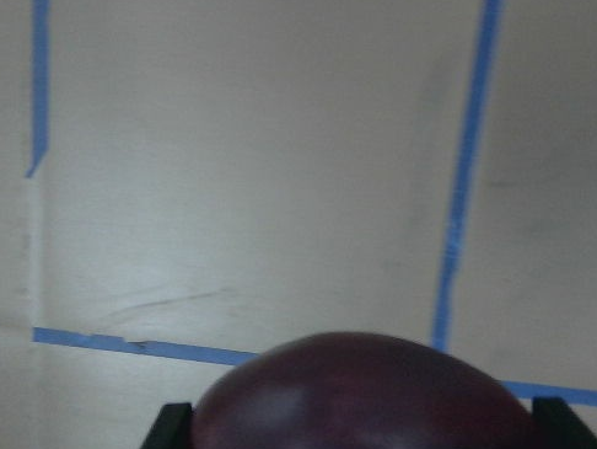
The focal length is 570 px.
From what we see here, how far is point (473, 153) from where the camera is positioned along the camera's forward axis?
1.036 ft

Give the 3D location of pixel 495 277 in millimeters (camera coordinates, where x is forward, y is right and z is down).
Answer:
(331, 115, 31)

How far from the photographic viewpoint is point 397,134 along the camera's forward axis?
319 millimetres

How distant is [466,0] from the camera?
29.7cm

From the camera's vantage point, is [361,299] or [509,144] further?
[361,299]

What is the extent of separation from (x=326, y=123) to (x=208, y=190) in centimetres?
8.0

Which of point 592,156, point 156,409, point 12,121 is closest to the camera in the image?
point 592,156

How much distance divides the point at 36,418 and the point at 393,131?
0.304m

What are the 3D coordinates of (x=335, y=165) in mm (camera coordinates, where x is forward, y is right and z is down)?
(327, 22, -34)

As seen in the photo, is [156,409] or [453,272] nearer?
[453,272]

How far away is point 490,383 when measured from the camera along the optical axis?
143 mm

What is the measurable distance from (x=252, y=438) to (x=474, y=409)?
0.168 feet

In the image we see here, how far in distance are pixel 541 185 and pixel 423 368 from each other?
0.699ft

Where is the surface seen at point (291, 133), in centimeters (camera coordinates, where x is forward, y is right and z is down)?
(32.6, -0.4, -5.2)

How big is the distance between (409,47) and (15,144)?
0.240 m

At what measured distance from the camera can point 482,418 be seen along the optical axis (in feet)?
0.426

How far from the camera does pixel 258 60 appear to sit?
319 mm

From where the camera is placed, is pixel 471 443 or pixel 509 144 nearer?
pixel 471 443

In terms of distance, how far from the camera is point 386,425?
0.425ft

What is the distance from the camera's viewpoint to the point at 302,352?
0.145 m

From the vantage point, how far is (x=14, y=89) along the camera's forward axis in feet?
1.120

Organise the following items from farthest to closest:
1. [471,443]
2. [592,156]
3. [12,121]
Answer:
[12,121] > [592,156] > [471,443]
